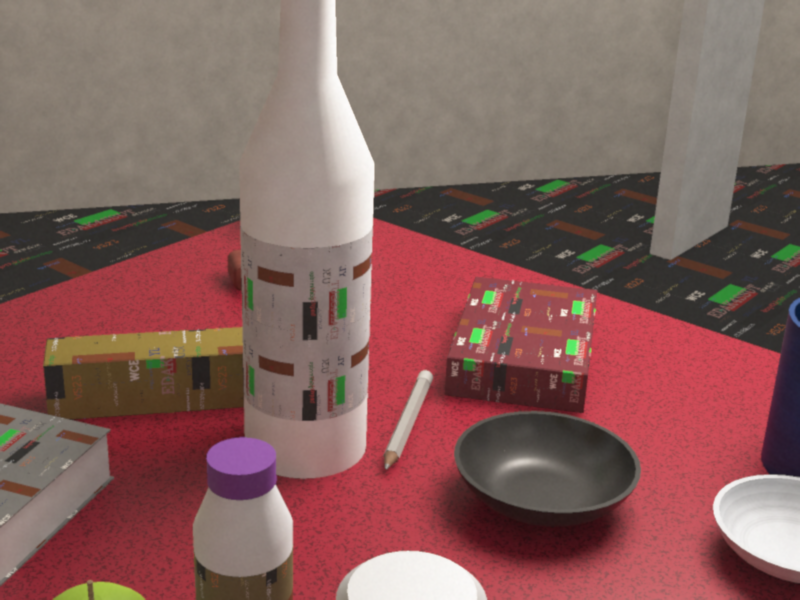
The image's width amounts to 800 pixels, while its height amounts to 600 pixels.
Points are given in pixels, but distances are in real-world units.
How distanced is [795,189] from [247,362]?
10.192 ft

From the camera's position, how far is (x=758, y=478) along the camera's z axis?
68.8 cm

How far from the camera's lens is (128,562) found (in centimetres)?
63.1

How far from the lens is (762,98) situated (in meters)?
3.612

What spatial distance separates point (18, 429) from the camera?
685 millimetres

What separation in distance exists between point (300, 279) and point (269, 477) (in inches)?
6.71

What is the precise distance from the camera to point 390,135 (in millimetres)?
3314

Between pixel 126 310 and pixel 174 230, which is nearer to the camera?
pixel 126 310

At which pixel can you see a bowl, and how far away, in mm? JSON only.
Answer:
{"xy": [546, 467], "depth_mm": 724}

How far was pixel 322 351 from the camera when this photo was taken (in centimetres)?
67.7

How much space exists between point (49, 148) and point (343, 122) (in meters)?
2.588

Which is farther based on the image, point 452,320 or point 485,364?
point 452,320

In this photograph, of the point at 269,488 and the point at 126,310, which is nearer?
the point at 269,488

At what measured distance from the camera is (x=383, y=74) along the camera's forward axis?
10.609ft

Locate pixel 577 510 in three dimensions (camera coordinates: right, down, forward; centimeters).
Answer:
(9.7, 11.5, 64.2)

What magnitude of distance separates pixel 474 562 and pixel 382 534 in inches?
2.18

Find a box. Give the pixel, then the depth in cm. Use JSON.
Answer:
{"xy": [523, 345], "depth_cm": 81.6}

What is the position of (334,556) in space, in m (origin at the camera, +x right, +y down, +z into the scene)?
(-0.036, 0.140, 0.643)

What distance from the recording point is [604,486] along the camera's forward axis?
701 millimetres
